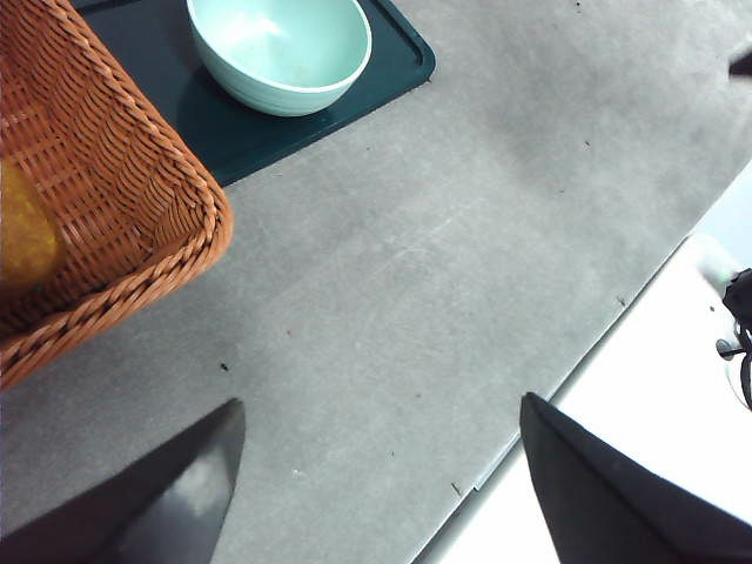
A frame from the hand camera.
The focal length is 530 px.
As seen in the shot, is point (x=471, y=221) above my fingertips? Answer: yes
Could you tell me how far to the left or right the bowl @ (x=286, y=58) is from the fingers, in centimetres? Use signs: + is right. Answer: -7.6
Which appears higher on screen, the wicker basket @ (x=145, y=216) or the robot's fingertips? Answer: the wicker basket @ (x=145, y=216)
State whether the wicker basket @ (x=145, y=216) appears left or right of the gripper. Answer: left
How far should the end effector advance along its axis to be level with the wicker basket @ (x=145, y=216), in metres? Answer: 0.191
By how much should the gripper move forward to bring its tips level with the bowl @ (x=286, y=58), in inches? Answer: 13.2
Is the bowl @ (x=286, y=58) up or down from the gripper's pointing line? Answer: up
